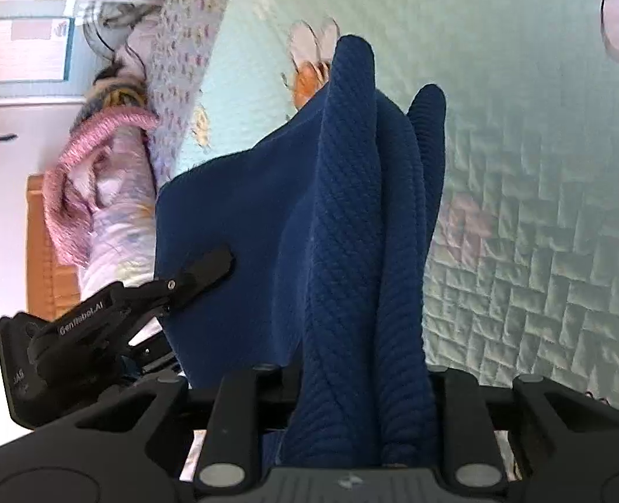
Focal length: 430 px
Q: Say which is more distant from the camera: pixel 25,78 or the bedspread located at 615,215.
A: pixel 25,78
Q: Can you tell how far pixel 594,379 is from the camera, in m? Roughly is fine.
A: 0.20 m
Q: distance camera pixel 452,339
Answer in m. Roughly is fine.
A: 0.30 m
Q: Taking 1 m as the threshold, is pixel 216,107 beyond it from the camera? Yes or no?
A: no
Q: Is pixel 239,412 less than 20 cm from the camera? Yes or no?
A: yes
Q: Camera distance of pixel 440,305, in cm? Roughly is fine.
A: 31 cm
